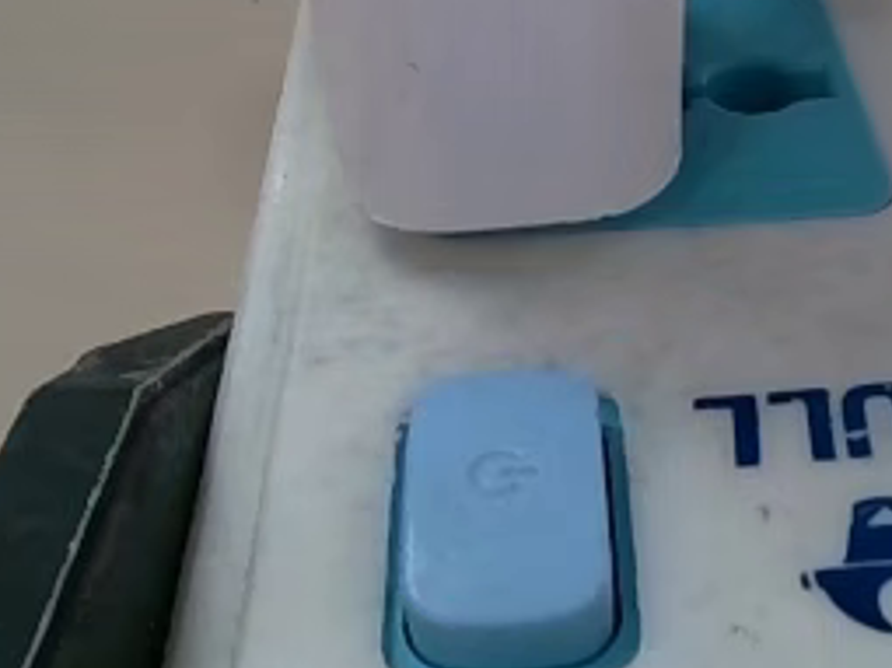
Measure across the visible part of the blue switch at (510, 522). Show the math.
True size ~ 1.1 cm
Edges: (397, 522), (610, 522)
Apparent size = 610 - 397 = 213 px
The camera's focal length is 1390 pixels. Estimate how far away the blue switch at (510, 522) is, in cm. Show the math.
Distance = focal length * true size / apparent size = 1390 * 1.1 / 213 = 7.2 cm
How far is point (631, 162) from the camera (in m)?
0.09
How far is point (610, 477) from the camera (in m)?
0.08
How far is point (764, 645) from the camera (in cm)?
6.9
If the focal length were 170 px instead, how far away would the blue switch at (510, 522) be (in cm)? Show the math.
Distance = focal length * true size / apparent size = 170 * 1.1 / 213 = 0.9 cm
